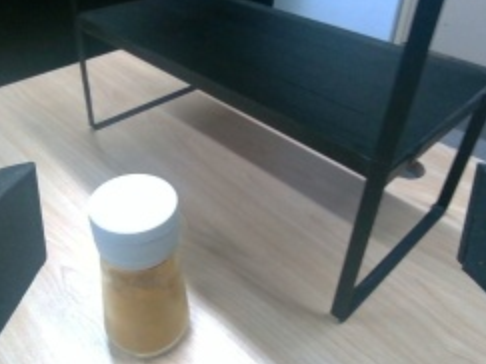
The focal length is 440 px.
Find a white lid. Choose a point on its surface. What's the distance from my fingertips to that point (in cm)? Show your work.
Where the fingertips would meet: at (245, 173), depth ≈ 11.2 cm
White lid: at (133, 215), depth ≈ 31.0 cm
Forward = object depth - fingertip depth = 31.0 - 11.2 = 19.8 cm
Right of the fingertips ≈ -6.5 cm
Down from the fingertips ≈ 4.1 cm
Distance = √(forward² + right² + down²) = √(19.8² + (-6.5)² + 4.1²) = 21.2 cm
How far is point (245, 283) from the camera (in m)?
0.447
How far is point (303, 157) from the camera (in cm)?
63.1
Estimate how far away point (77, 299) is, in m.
0.431
